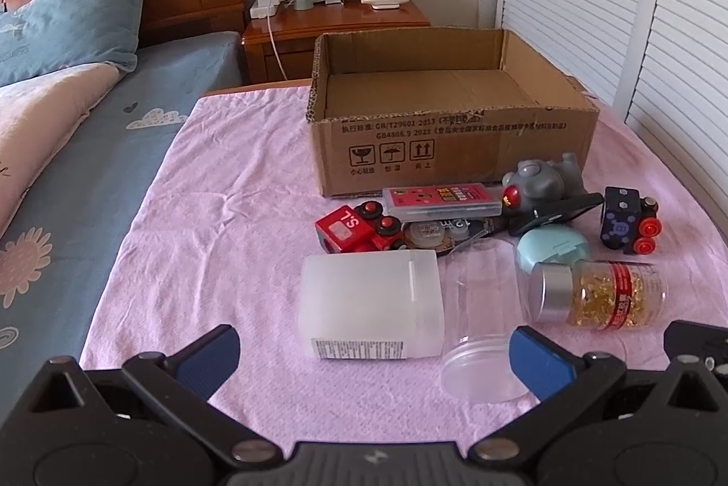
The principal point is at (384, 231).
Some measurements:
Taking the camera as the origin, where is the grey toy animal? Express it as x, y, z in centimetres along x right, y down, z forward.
(12.2, -3.6, 28.6)
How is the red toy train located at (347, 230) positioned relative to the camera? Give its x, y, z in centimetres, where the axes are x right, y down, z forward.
(-1.8, -0.1, 28.8)
